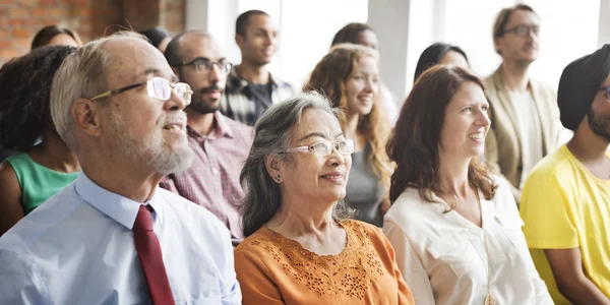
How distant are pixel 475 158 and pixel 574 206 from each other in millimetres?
366

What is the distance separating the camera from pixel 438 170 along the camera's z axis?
2.40 meters

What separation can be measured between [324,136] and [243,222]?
33cm

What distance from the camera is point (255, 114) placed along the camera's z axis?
12.4 ft

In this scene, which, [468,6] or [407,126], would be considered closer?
[407,126]

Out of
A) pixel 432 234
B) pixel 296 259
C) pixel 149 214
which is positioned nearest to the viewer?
pixel 149 214

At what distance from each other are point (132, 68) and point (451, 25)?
3261 mm

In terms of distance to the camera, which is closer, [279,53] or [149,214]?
[149,214]

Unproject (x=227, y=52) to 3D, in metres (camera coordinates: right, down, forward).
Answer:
(-0.66, -0.85, 6.42)

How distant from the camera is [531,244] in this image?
259cm

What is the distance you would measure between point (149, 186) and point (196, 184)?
1188mm

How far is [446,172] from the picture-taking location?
2.41 m

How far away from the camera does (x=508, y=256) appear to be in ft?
7.55

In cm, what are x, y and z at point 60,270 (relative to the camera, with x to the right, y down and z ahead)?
(-46, 22, 142)

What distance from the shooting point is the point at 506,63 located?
11.7 ft

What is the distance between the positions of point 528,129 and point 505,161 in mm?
213

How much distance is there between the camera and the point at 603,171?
2684mm

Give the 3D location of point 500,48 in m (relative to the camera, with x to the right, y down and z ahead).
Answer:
(0.94, -0.50, 3.63)

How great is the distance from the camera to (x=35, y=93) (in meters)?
2.26

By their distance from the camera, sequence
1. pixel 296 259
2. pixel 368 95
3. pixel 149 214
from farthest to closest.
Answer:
pixel 368 95, pixel 296 259, pixel 149 214

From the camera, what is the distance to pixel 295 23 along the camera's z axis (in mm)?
5836

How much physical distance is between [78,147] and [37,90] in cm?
75

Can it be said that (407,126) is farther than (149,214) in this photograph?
Yes
